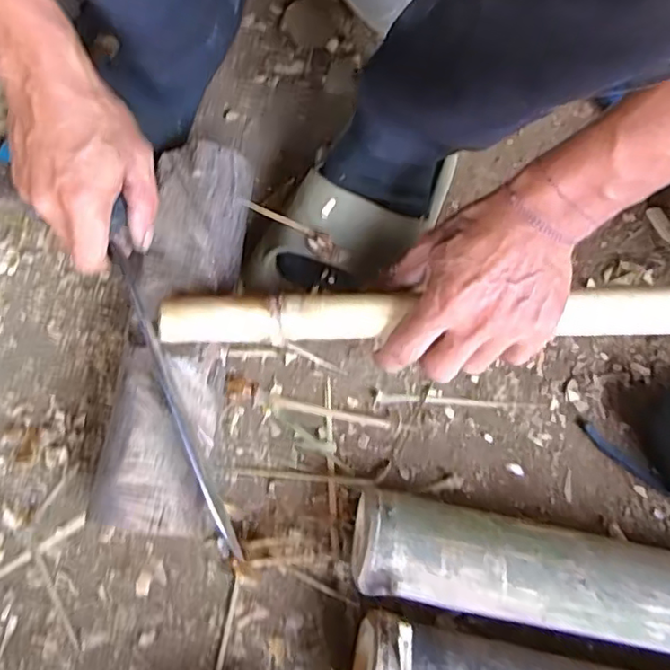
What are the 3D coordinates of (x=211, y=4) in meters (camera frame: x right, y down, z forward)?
(-0.084, -0.223, 0.373)

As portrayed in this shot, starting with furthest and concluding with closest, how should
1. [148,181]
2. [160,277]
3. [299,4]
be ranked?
1. [299,4]
2. [160,277]
3. [148,181]

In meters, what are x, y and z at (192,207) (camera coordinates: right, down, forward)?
(-0.106, -0.096, 0.419)

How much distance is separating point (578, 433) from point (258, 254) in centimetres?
27.0

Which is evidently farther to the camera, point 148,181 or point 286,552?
point 286,552

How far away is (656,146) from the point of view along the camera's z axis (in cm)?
31.4

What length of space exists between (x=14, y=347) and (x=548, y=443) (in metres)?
0.399

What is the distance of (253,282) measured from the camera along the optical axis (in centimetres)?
43.8

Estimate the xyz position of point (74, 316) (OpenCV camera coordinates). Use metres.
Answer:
(-0.202, -0.017, 0.441)

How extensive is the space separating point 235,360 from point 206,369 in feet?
0.169

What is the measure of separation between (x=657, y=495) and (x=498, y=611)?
0.540 ft

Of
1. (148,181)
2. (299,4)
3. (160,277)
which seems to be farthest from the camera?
(299,4)

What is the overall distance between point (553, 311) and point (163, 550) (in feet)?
0.964

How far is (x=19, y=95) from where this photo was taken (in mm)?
314

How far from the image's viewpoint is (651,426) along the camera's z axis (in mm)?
466

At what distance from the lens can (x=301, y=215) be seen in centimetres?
43.2

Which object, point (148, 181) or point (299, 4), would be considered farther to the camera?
point (299, 4)

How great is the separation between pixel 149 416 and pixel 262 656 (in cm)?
16.9

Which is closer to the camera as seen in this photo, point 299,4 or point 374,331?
point 374,331

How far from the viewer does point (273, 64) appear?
52.0 centimetres

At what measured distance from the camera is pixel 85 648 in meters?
0.392

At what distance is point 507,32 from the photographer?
27.6 centimetres

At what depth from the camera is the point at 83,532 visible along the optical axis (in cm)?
40.7
